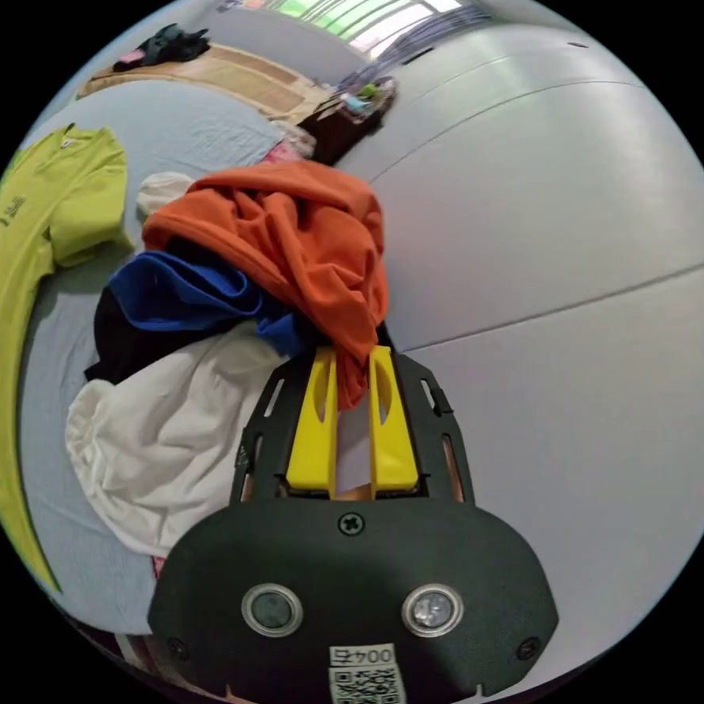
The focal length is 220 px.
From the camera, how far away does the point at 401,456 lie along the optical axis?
2.59 inches

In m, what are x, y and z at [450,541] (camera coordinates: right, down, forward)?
(0.023, 0.045, 0.038)

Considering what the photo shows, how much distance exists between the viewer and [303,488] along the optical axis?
0.194ft

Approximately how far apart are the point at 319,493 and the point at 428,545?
35 mm

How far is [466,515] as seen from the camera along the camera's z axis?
1.69 inches

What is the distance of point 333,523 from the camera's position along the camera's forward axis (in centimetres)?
4.4

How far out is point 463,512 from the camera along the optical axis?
1.72 inches

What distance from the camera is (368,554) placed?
38mm

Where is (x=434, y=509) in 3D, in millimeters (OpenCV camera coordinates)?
(21, 40, 45)

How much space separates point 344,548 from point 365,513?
10mm

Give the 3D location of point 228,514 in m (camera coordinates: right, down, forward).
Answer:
(-0.033, 0.043, 0.044)

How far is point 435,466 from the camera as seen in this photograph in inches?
2.43

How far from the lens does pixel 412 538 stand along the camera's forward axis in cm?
4.0

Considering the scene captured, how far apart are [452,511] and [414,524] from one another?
0.011 metres

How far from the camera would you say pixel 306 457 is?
0.066 metres

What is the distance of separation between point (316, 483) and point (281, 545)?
0.073 feet
